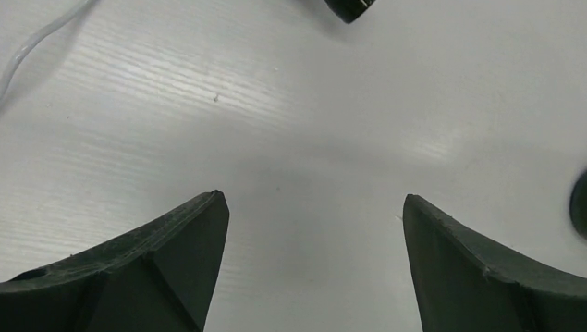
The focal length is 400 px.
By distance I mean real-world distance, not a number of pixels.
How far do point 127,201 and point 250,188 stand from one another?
0.074m

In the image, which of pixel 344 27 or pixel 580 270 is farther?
pixel 580 270

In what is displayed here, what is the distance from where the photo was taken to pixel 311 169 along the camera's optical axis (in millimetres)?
268

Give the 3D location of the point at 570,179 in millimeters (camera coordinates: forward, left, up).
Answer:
(312, -229, -12)

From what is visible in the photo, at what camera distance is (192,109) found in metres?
0.249

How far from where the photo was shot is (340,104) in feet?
0.876

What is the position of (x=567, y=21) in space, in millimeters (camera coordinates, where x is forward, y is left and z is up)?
(296, -216, 114)

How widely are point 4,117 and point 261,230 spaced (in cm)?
15.8

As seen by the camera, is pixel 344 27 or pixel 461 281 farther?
pixel 344 27

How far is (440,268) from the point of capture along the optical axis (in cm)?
9.7

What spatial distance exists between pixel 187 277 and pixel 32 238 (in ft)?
0.578

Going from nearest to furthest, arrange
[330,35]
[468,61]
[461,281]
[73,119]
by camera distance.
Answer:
[461,281] < [73,119] < [330,35] < [468,61]

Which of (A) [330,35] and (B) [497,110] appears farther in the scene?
(B) [497,110]

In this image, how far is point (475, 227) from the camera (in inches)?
11.73

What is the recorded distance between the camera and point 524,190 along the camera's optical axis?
30.4 cm

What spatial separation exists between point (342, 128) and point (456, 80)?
0.308 feet

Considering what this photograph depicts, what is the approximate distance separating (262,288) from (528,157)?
22.5 centimetres

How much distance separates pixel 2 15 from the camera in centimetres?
22.5

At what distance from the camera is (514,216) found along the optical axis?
0.304 metres

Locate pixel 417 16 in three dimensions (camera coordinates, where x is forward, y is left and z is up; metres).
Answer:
(0.271, -0.087, 0.105)

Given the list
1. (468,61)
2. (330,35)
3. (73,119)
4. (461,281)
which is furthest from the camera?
(468,61)

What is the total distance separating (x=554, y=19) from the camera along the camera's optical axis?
0.962 feet

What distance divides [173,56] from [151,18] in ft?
0.080
